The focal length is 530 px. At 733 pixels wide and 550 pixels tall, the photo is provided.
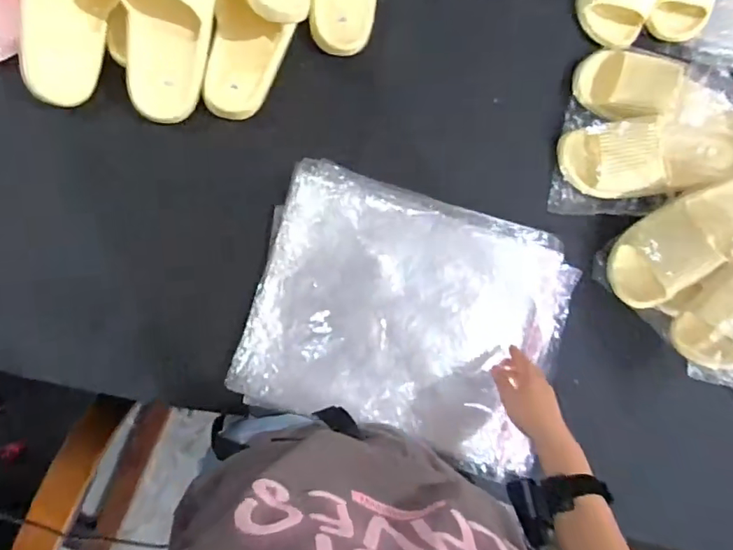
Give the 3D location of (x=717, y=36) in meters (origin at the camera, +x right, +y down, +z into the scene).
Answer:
(0.537, -0.367, 0.843)

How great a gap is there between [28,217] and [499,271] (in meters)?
0.645

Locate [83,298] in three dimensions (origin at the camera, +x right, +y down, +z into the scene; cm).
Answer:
(-39.2, 3.2, 71.5)

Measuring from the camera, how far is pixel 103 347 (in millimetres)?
723

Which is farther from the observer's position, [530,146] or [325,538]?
[530,146]

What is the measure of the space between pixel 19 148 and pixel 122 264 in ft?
0.646

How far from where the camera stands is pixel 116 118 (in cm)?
70.3

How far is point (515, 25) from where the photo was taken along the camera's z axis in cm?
78.4

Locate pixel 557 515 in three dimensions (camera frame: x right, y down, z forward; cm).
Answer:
(19.6, 24.7, 55.6)

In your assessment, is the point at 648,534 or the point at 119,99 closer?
the point at 119,99

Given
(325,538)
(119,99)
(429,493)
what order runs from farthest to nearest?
1. (119,99)
2. (429,493)
3. (325,538)

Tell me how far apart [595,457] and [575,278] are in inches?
14.69

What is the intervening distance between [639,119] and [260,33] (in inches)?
20.76

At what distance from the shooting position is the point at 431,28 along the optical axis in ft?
2.647

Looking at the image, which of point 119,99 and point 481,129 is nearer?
point 119,99

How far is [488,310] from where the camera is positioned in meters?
0.751

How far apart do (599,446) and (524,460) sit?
27.8 cm

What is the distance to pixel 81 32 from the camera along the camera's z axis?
2.126ft

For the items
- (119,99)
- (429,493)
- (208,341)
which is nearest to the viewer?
(429,493)

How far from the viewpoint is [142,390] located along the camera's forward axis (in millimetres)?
739

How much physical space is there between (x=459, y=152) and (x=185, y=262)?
451 mm

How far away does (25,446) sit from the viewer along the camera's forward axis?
38.84 inches

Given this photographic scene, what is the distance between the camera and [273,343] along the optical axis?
0.678 m
